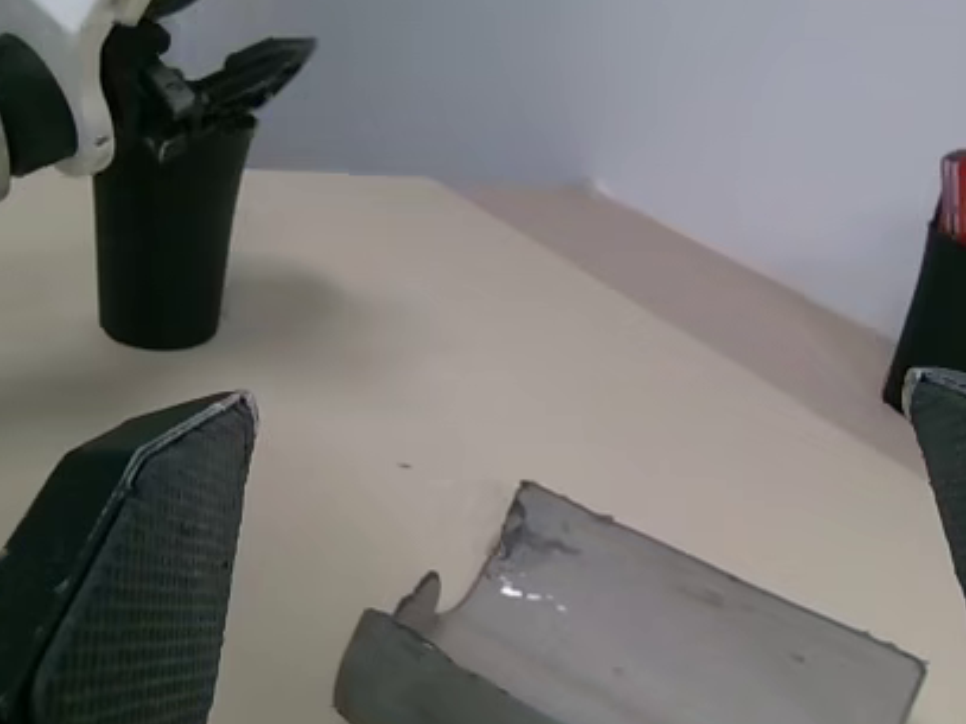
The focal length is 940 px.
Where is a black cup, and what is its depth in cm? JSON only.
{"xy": [160, 212], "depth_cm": 42.8}
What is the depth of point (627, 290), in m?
0.703
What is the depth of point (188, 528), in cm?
8.1
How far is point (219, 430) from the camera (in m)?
0.091
